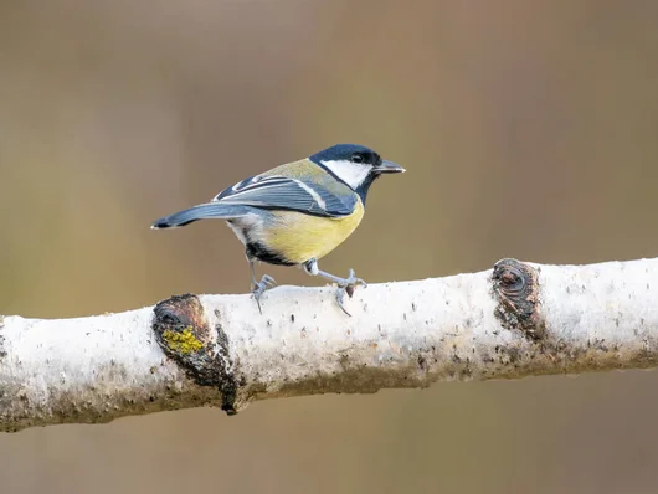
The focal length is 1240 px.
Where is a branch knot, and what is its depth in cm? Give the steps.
Position in the image: (195, 345)
Edges: (164, 300), (235, 412)
Size in the image = √((235 - 164)² + (412 - 300)²) = 133 px
Actual size ≈ 6.0 cm
Distance from the camera = focal length · actual size / size in the image = 1240 · 6.0 / 133 = 55.9 cm
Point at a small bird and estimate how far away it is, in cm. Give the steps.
Position in the image: (297, 211)
Edges: (155, 229), (404, 169)
Size in the image = √((404 - 155)² + (229 - 169)²) = 256 px
Actual size ≈ 14.1 cm
Distance from the camera = focal length · actual size / size in the image = 1240 · 14.1 / 256 = 68.3 cm
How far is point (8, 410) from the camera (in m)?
0.563
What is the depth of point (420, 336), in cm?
56.8
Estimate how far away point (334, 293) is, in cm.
58.3
